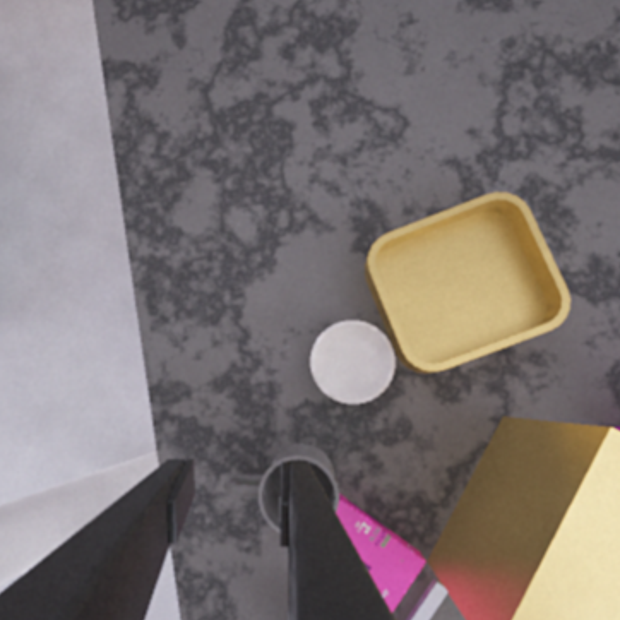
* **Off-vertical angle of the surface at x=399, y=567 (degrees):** 90
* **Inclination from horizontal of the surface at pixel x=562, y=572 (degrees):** 0
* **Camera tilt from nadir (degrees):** 12
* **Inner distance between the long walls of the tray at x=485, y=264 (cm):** 12.9
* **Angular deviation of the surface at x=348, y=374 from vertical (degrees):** 90
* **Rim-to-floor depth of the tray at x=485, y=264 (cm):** 2.7
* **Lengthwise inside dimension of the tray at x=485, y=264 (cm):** 14.9
